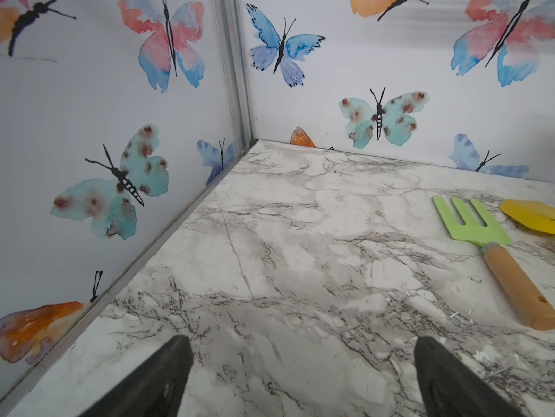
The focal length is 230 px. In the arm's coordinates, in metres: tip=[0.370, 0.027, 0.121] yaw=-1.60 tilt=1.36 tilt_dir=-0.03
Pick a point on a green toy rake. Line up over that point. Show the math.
Green toy rake: pixel (476, 223)
Spot straight below the gripper: below the picture
Error right in the picture ≈ 0.230 m
Error up in the picture ≈ 0.186 m
Picture right, in the arm's axes = (cos(yaw), sin(yaw)) = (cos(-1.60), sin(-1.60)) = (-0.029, -1.000)
Picture up, in the arm's axes = (-sin(yaw), cos(yaw)) = (1.000, -0.029)
Move = error right · picture right + error up · picture up = 0.230 · (-0.029, -1.000) + 0.186 · (1.000, -0.029) = (0.179, -0.235) m
New position = tip + move = (0.370, 0.027) + (0.179, -0.235) = (0.549, -0.208) m
Distance to move = √(0.179² + (-0.235)²) = 0.295 m
Lined up before the move (within 0.02 m)? 0.295 ≥ 0.02, so no
